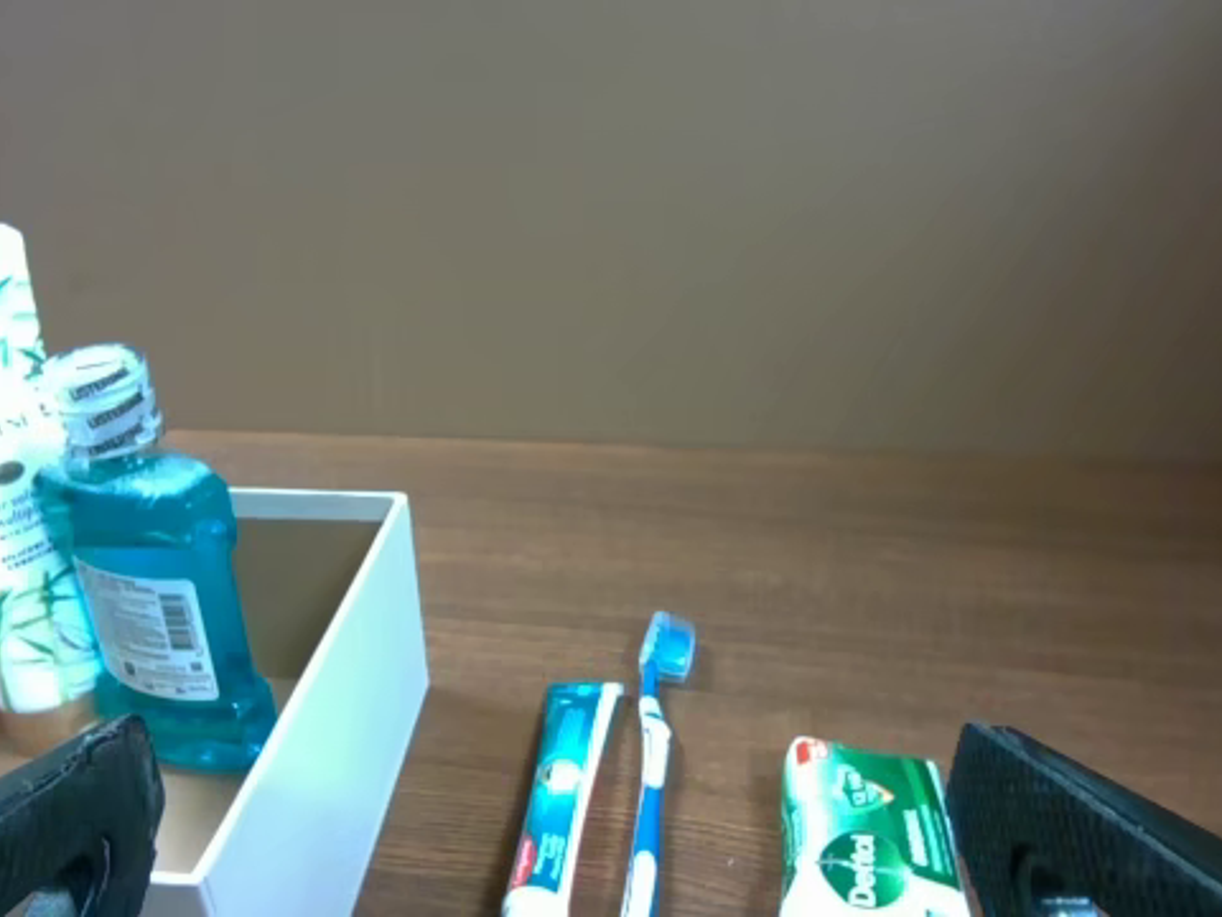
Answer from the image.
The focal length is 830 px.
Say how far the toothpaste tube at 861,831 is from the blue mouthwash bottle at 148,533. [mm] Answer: 264 millimetres.
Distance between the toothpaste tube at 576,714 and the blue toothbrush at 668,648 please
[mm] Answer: 64 millimetres.
